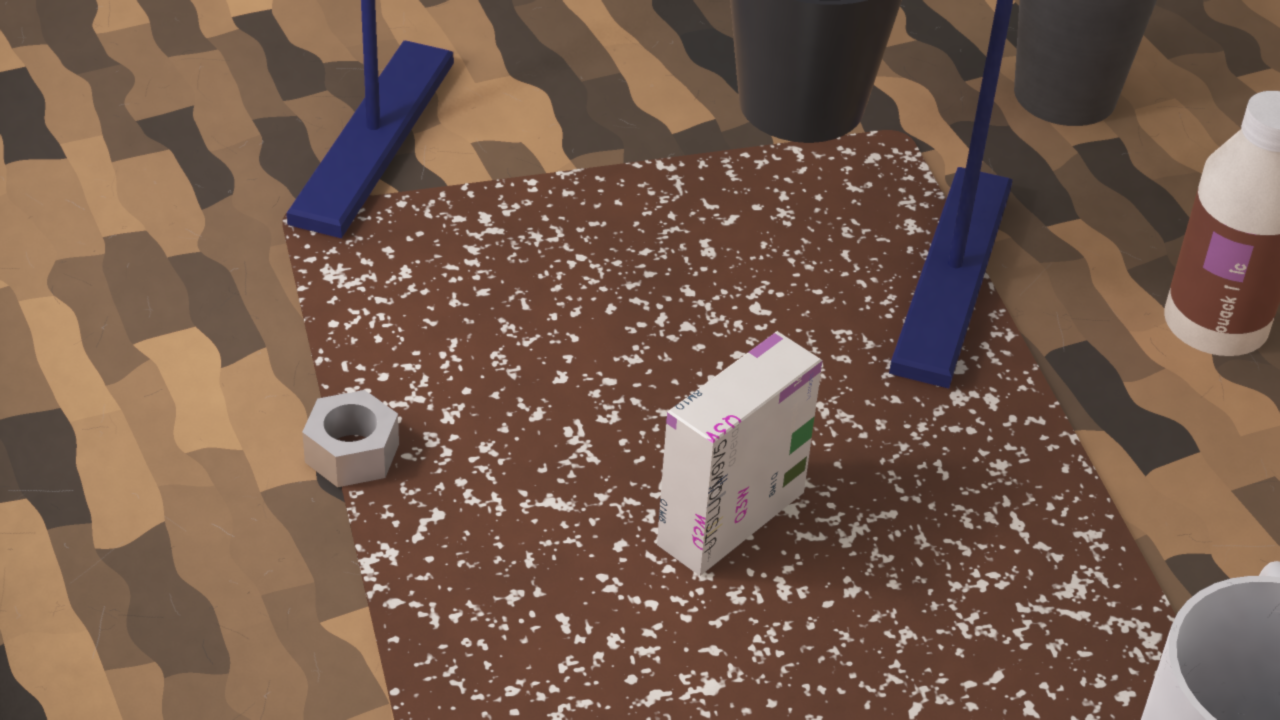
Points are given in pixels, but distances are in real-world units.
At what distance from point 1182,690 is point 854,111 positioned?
0.323 meters

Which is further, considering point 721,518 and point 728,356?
point 728,356

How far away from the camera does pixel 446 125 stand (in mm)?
1231

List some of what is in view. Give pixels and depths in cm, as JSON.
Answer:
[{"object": "nut", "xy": [345, 422], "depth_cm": 105.0}]

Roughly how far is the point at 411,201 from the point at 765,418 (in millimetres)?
293

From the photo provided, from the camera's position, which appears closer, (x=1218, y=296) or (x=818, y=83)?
(x=818, y=83)

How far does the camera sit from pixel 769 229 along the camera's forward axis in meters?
1.178

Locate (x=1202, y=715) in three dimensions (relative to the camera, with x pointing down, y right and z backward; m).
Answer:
(0.131, 0.207, -0.831)

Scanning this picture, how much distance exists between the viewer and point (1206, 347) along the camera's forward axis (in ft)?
3.692

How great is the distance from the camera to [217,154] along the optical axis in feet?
3.950

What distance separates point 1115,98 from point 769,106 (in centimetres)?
30.8

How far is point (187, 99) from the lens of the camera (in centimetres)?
123.7

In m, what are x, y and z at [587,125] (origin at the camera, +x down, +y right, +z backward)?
(-0.128, -0.029, -1.237)

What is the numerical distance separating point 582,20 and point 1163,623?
514 mm

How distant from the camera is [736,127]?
1.242 metres

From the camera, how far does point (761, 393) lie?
96.6 cm

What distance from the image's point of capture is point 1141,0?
1.194 m

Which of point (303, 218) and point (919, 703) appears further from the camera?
point (303, 218)
